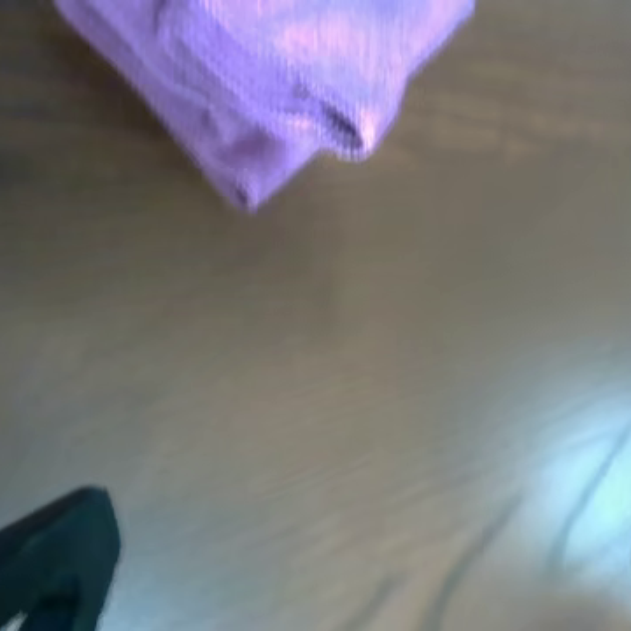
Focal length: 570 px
1. What would it take, sideways and vertically, for the arm to point at the purple cloth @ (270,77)?
1: right 33 mm / up 60 mm 2: right 33 mm / down 60 mm 3: left 33 mm / up 60 mm 4: left 33 mm / down 60 mm
3
2. Determine the axial distance between the fingertips and the purple cloth.
1: 204 mm 2: 129 mm 3: 52 mm 4: 82 mm
2
